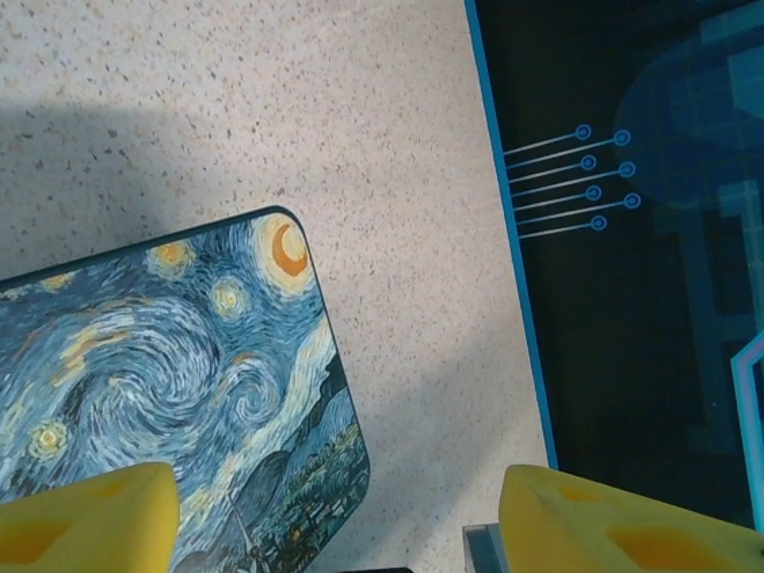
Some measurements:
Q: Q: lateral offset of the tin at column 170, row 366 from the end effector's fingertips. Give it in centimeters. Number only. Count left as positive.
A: 5.0
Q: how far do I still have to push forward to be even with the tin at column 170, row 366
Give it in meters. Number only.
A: 0.061
